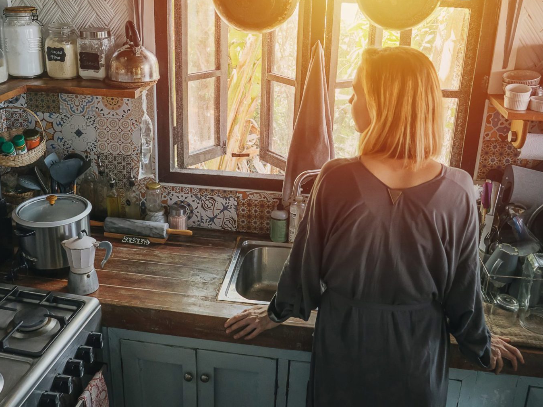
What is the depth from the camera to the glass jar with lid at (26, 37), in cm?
199.3
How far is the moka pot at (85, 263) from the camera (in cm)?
181.2
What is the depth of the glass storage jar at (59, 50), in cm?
204.1
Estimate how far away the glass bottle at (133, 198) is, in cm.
231.2
